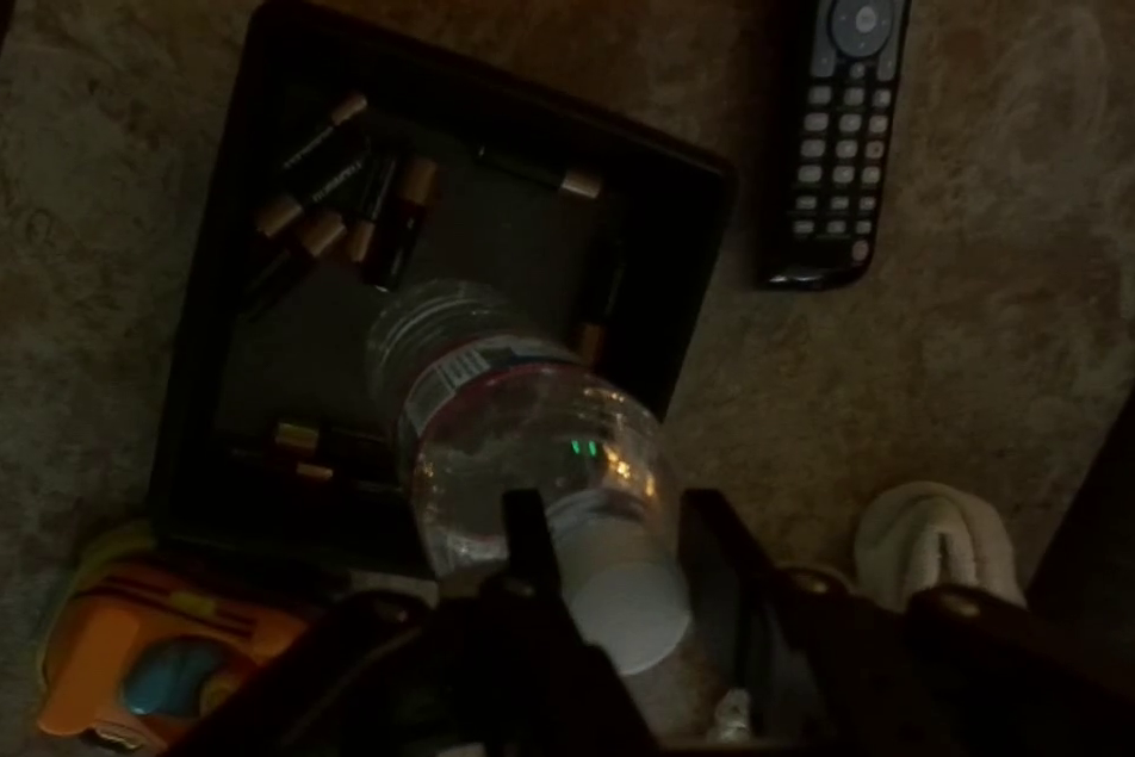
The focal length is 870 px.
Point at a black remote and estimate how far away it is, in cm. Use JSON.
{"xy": [843, 75], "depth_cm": 32.6}
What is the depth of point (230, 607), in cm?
30.0
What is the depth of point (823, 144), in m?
0.331
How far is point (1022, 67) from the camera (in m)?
0.375
